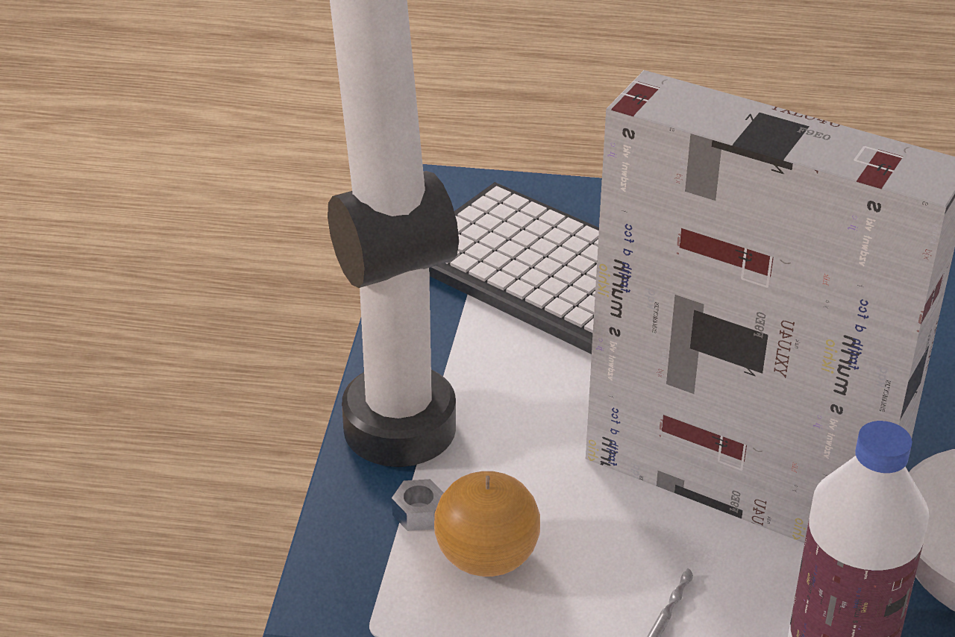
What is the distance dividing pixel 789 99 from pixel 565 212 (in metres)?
1.456

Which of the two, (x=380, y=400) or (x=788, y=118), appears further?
(x=380, y=400)

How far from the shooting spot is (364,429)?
117.0 cm

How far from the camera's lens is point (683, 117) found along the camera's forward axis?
1.001 m

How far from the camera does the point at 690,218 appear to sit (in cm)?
102.3

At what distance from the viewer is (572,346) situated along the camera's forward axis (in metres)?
1.292

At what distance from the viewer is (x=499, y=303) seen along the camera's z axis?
132.1 cm

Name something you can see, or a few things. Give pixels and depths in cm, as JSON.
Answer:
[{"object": "box", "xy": [757, 295], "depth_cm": 103.0}]

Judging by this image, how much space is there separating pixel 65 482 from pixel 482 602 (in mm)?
1114

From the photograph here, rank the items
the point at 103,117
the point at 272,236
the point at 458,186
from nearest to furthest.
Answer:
the point at 458,186
the point at 272,236
the point at 103,117

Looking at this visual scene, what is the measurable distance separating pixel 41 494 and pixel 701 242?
1.259 meters

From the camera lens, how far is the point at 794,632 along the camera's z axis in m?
1.039

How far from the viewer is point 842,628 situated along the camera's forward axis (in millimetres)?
999

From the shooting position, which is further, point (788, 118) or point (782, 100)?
point (782, 100)

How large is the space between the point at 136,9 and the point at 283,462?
4.115 ft

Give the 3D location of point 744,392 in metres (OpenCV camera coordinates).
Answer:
(0.174, 0.048, 1.080)

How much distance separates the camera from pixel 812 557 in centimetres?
99.0

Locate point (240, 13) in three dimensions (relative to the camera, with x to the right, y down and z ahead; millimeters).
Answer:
(-431, -555, 3024)
